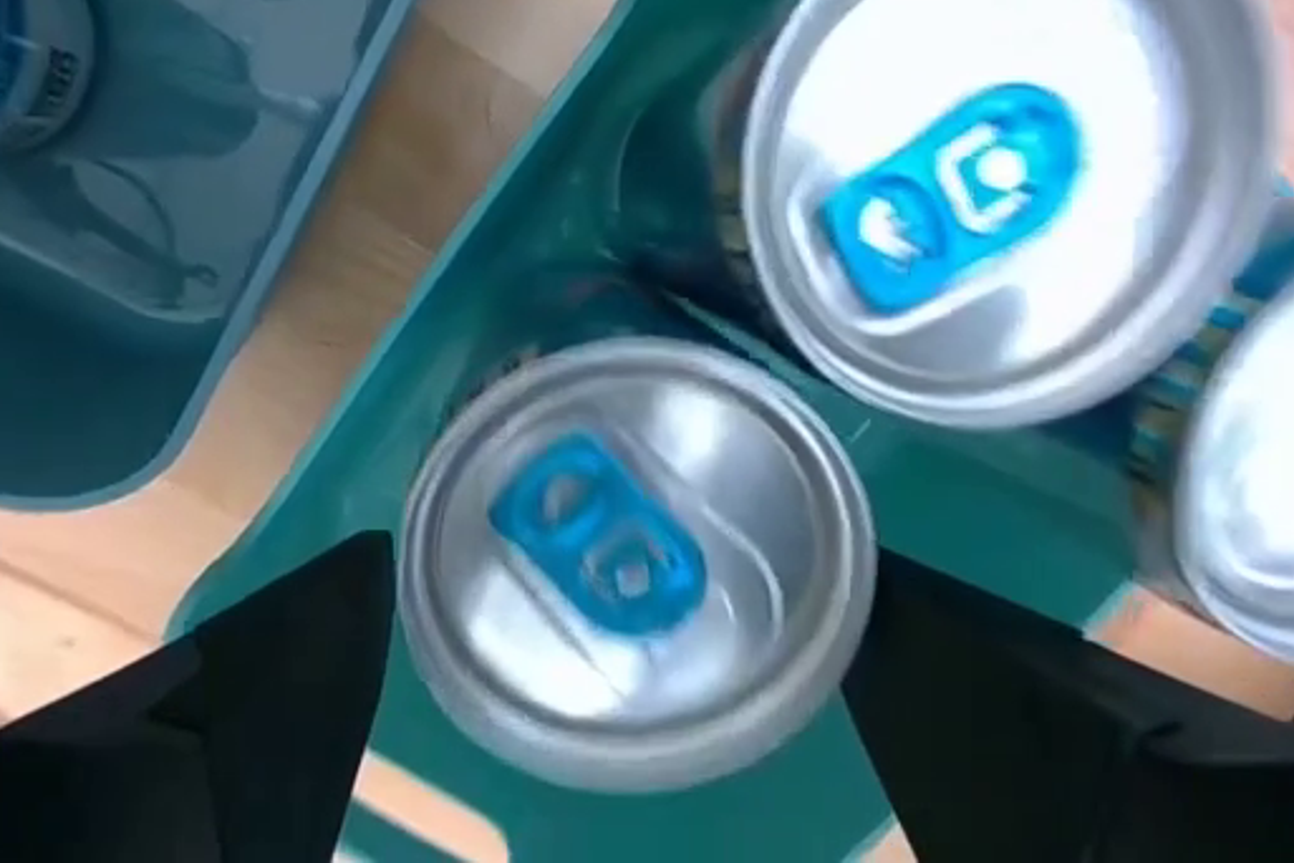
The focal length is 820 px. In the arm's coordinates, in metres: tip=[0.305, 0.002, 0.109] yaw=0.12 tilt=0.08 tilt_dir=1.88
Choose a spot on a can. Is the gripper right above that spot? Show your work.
Can: at (636, 569)
Going straight down, the gripper lands at: (608, 553)
Error right in the image ≈ 0.002 m
Error up in the image ≈ 0.006 m
Image right, in the arm's axes = (cos(yaw), sin(yaw)) = (cos(0.12), sin(0.12)) = (0.993, 0.120)
Image up, in the arm's axes = (-sin(yaw), cos(yaw)) = (-0.120, 0.993)
Move = error right × image right + error up × image up = 0.002 × (0.993, 0.120) + 0.006 × (-0.120, 0.993) = (0.001, 0.006) m
Target = tip + move = (0.305, 0.002) + (0.001, 0.006) = (0.306, 0.008) m
Length of the move = √(0.001² + 0.006²) = 0.006 m
Lined up (within 0.02 m)? 0.006 < 0.02, so yes
